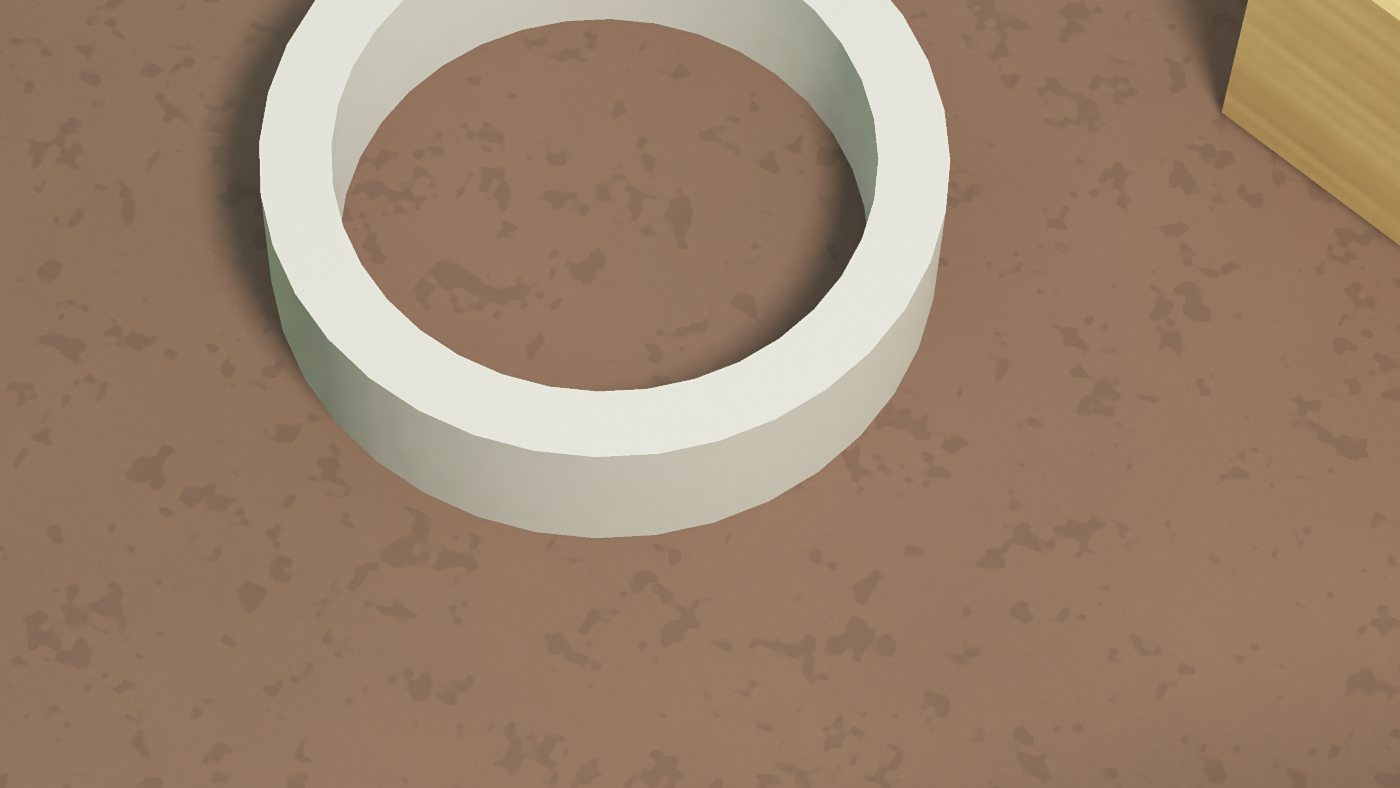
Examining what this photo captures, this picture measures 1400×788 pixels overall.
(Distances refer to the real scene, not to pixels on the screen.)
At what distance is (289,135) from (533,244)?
42mm

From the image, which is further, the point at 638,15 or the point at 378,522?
the point at 638,15

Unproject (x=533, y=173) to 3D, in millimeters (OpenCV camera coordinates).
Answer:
(-24, -32, 643)

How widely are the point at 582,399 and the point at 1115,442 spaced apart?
7.9 cm

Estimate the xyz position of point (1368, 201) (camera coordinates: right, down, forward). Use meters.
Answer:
(0.096, -0.028, 0.637)

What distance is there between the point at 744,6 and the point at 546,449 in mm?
85

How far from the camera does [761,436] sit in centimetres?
60.0

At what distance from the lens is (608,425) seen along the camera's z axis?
1.955 ft

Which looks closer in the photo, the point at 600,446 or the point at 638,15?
the point at 600,446

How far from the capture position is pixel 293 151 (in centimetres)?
61.5

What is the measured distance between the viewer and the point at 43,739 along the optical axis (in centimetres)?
59.8

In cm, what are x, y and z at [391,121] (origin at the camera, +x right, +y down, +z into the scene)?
(-4.5, -4.0, 64.7)

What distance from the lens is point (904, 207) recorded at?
61.3cm

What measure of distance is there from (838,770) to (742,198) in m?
0.091

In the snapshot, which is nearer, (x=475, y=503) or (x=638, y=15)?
(x=475, y=503)

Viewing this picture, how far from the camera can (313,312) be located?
0.603 metres

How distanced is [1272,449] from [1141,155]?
0.051m

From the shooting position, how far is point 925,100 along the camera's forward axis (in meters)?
0.622

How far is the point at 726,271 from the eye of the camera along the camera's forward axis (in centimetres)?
63.6

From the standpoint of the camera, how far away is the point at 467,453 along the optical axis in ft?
1.970

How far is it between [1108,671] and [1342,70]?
0.296 ft
